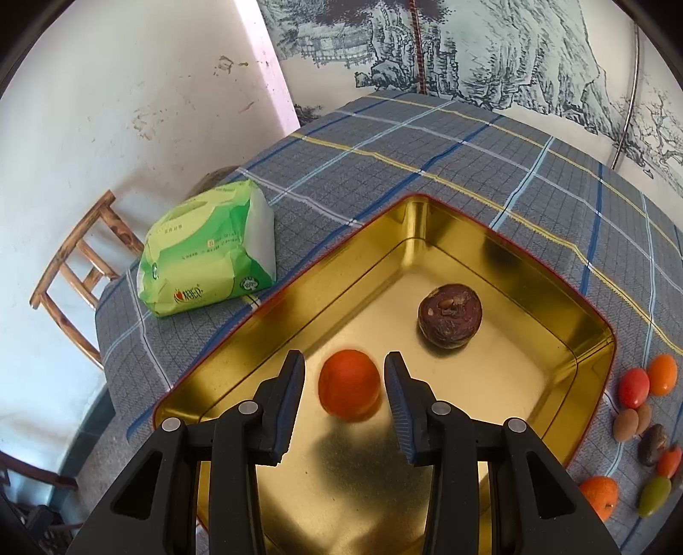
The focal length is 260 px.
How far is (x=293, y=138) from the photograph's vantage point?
0.369 meters

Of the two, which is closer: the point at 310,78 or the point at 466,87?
the point at 466,87

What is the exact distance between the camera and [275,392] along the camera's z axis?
8.8cm

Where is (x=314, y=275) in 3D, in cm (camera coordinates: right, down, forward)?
(-1.6, -0.8, 15.6)

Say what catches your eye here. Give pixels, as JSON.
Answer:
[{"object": "orange fruit", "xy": [349, 387]}, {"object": "open red tin", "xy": [596, 337]}]

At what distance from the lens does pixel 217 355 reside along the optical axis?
0.445 ft

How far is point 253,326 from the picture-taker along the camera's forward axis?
0.472ft

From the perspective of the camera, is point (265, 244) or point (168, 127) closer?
point (265, 244)

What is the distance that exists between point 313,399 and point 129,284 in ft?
0.954

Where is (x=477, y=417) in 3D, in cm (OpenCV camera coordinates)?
(8.3, 7.9, 13.3)

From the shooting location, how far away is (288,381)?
9.5cm

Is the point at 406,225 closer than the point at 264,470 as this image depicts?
No

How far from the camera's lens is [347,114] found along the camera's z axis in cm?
39.6

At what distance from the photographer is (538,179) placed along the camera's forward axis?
9.22 inches

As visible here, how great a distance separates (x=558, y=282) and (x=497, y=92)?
542 millimetres

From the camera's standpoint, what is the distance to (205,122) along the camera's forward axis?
0.651m

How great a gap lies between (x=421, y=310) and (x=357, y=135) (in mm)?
299

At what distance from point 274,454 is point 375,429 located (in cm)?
9.6
